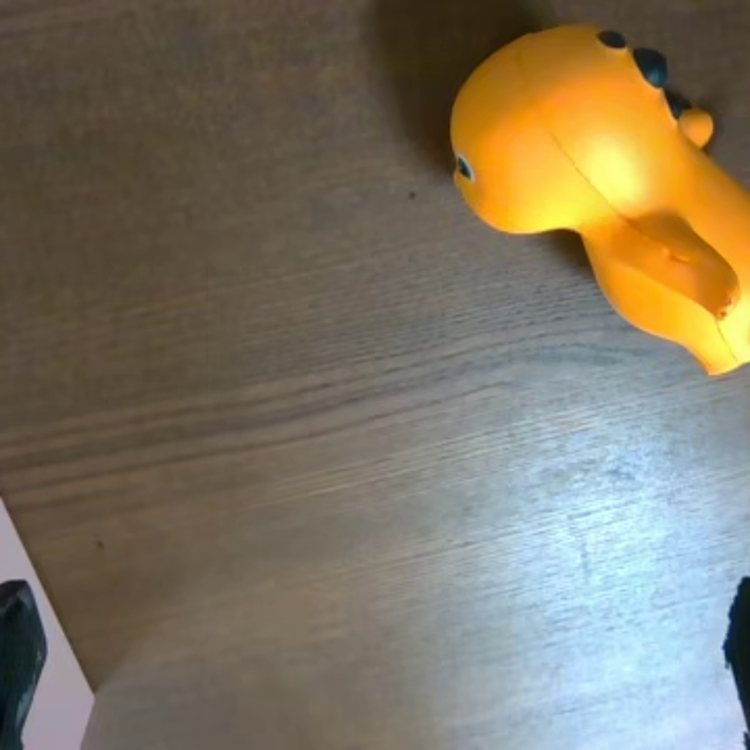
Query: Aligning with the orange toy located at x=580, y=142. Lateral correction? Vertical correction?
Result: right 62 millimeters / up 50 millimeters
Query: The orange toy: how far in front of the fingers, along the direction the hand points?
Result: approx. 140 millimeters
